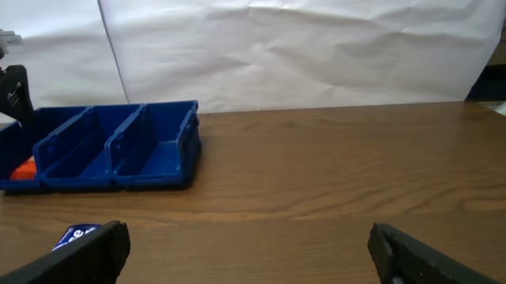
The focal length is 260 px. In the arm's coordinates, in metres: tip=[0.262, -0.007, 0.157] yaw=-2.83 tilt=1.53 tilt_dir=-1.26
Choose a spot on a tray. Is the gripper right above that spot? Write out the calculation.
Tray: at (118, 146)
Going straight down, the gripper lands: below the picture
Offset right in the picture ~ -0.196 m
Offset up in the picture ~ 0.237 m
Picture right, in the arm's axes = (cos(yaw), sin(yaw)) = (cos(-2.83), sin(-2.83)) = (-0.952, -0.307)
Picture up, in the arm's axes = (-sin(yaw), cos(yaw)) = (0.307, -0.952)
Move = offset right * picture right + offset up * picture up = -0.196 * (-0.952, -0.307) + 0.237 * (0.307, -0.952) = (0.259, -0.165) m
Goal = tip + move = (0.262, -0.007) + (0.259, -0.165) = (0.521, -0.172) m
Distance to move = sqrt(0.259**2 + (-0.165)**2) = 0.307 m
Lined up (within 0.02 m)? 0.307 >= 0.02, so no
